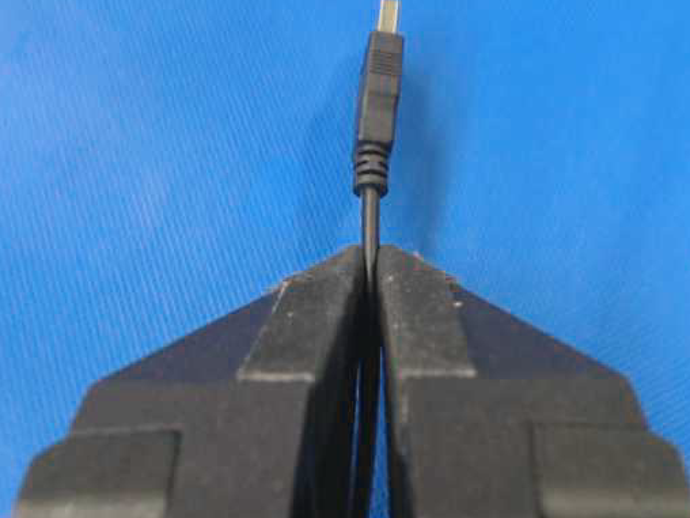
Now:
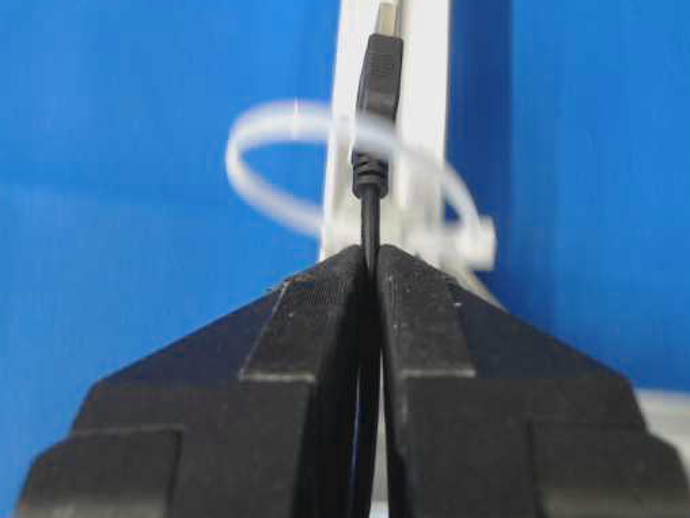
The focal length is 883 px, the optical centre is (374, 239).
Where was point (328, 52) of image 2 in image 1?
out of view
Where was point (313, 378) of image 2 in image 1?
on the gripper
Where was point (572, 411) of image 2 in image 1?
on the gripper
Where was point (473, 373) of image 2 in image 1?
on the gripper
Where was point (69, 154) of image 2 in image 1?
out of view
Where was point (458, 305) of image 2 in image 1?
on the gripper
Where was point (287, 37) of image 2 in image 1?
out of view
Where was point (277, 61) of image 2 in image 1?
out of view
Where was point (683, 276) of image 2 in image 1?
out of view
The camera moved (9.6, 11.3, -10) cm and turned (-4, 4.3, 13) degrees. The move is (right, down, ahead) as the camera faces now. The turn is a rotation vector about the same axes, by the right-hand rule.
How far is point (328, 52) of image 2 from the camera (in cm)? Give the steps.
Match in image 1: out of view, so can't triangulate
Estimated depth: about 26.4 cm
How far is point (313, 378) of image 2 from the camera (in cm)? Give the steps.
Match in image 1: it moves with the camera, so can't triangulate
Estimated depth: about 9.4 cm
